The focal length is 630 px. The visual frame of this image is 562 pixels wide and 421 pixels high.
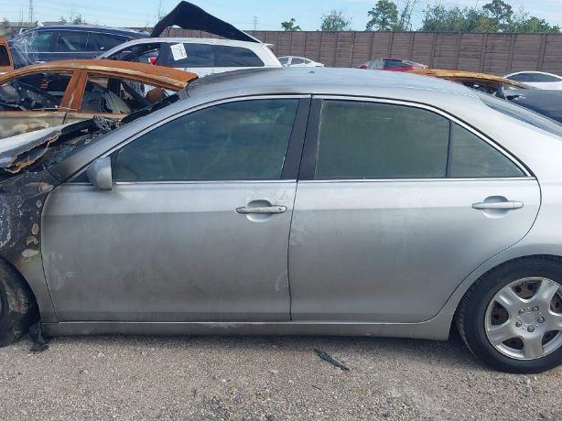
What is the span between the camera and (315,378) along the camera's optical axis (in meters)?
3.36

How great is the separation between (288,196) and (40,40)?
12.5 meters

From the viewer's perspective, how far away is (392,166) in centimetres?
332

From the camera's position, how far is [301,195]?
324 centimetres

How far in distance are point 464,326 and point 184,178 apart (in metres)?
1.70

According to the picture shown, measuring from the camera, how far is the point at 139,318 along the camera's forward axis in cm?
343

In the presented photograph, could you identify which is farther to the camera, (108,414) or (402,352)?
(402,352)

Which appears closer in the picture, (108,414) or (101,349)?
(108,414)

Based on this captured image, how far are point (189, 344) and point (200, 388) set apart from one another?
48 centimetres

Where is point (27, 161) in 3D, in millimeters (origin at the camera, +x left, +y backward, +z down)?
(1441, -3572, -280)

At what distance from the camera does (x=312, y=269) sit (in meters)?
3.27

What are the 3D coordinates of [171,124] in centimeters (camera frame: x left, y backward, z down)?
(59, -337, -46)

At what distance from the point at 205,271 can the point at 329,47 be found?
32.3m

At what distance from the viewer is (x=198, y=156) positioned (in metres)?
3.36

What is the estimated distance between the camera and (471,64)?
98.5 feet

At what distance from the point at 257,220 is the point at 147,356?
3.43ft

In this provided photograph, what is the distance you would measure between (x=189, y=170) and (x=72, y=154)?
26.5 inches

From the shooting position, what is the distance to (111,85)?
6.65 metres

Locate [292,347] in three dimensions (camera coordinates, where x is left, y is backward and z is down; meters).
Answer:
(-0.07, -3.69, 0.80)

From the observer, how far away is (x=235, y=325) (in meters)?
3.43
